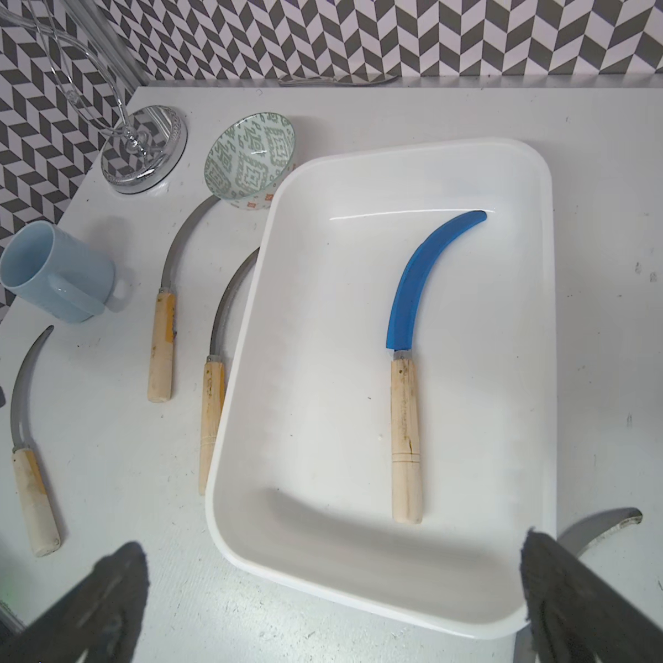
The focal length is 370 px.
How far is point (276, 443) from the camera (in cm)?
35.6
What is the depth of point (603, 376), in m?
0.299
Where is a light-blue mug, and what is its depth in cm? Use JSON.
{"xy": [57, 275], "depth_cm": 45.5}
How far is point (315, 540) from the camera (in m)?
0.316
